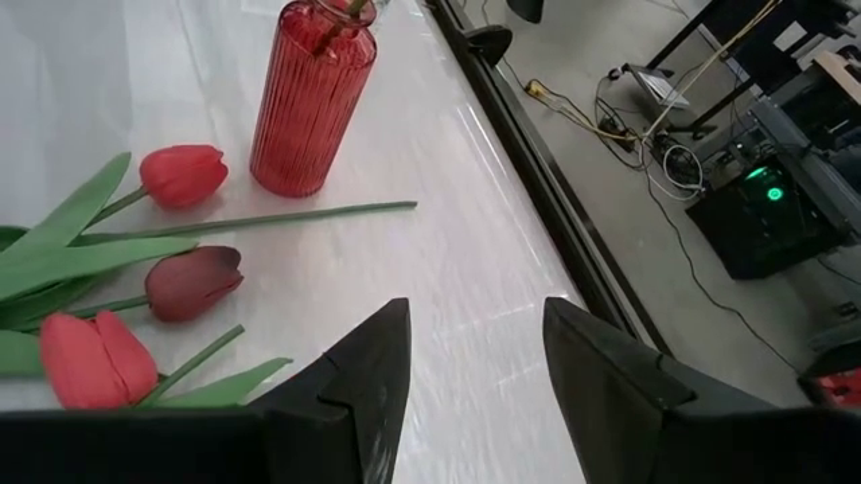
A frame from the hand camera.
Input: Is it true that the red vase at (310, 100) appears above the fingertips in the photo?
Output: Yes.
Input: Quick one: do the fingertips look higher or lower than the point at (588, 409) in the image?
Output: Higher.
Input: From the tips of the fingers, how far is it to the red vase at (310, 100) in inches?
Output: 6.9 inches.
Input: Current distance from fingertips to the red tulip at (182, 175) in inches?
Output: 8.4 inches.
